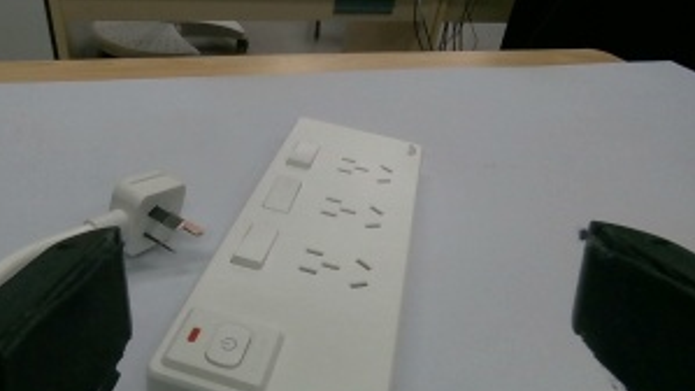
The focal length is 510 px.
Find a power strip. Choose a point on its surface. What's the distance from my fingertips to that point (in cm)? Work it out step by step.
Where the fingertips would meet: at (340, 250), depth ≈ 11.4 cm
Power strip: at (270, 373), depth ≈ 18.1 cm
Ahead = object depth − fingertip depth = 18.1 − 11.4 = 6.7 cm
Right of the fingertips ≈ -1.9 cm
Down from the fingertips ≈ 4.9 cm
Straight-line distance = √(ahead² + right² + down²) = √(6.7² + (-1.9)² + 4.9²) = 8.5 cm
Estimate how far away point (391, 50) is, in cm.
190.9
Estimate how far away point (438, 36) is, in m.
1.750
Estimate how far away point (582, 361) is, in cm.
23.5
